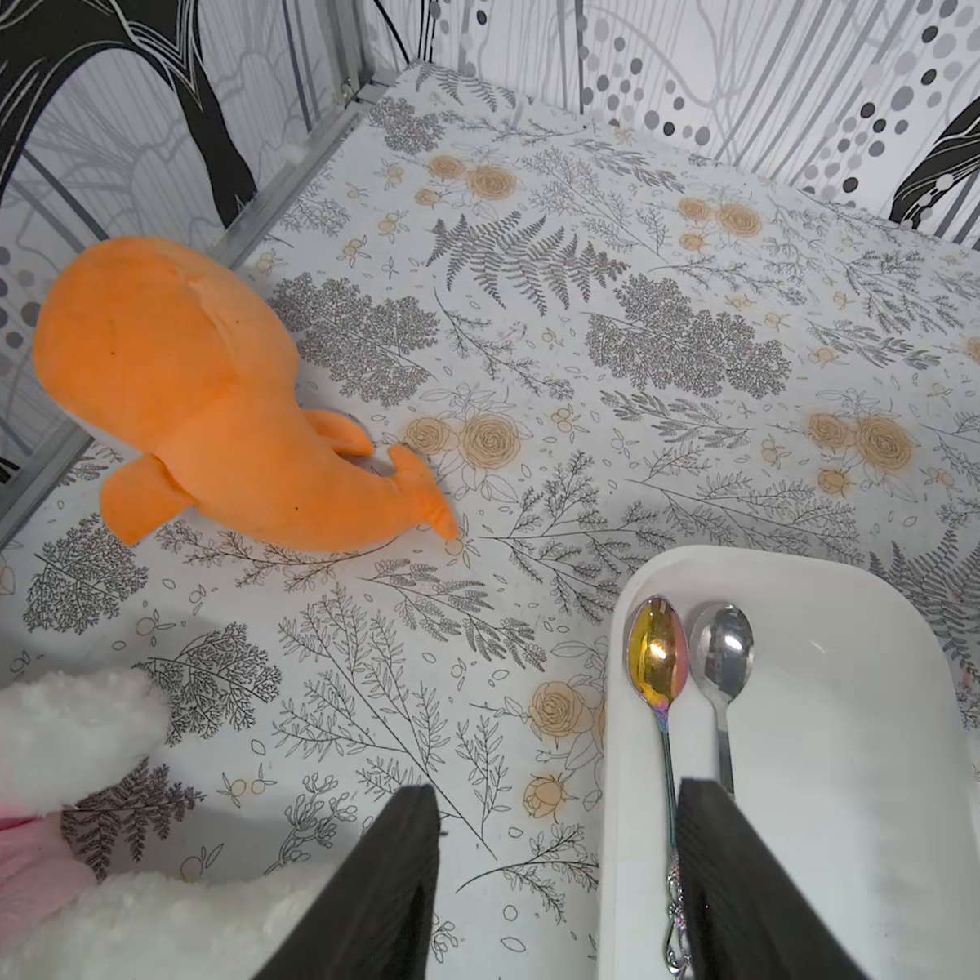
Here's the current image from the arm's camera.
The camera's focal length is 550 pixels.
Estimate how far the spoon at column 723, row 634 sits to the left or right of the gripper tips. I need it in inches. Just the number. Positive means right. +3.7
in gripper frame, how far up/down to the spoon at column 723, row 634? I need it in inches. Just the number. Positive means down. +4.4
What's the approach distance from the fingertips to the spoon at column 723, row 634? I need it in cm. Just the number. 17.3
